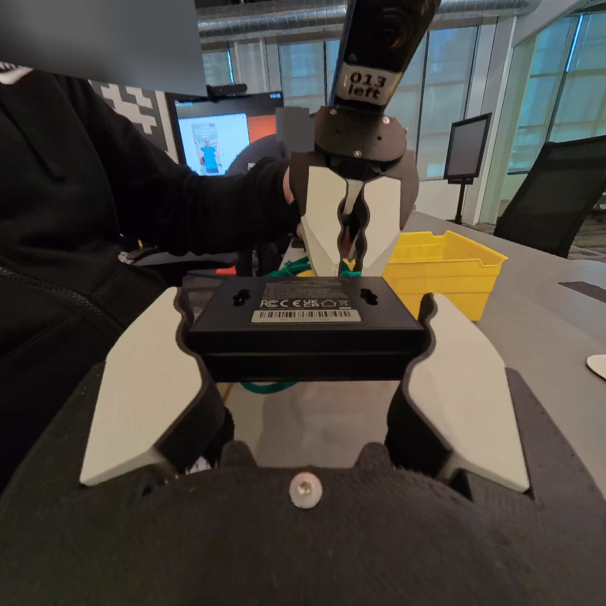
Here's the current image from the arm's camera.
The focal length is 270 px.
(1) Range to the point at column 330, row 446 (mm)?
Solution: 234 mm
(2) Where along the depth axis is the point at column 463, row 346, counting from the camera (mm)?
Solution: 88 mm
(3) Can you measure the point at column 117, row 327 to the point at column 330, row 446 (mm)?
Solution: 222 mm
(4) is the point at column 23, row 206 further away than 380 mm from cam
Answer yes or no.
Solution: no
(5) Can you tell me which is farther away, the point at column 121, row 226 or the point at column 393, row 8?
Solution: the point at column 121, row 226
(6) The point at column 439, row 67 is how far from the point at column 463, row 346 (mm)?
Solution: 5793 mm
(7) How much greater is the camera distance to the point at column 439, row 67 than to the point at column 117, row 327 (mm)?
Solution: 3890 mm
(8) If you stretched a string from the point at column 393, row 8 straight to the point at column 121, row 226, how long would it be (mm)?
Solution: 382 mm
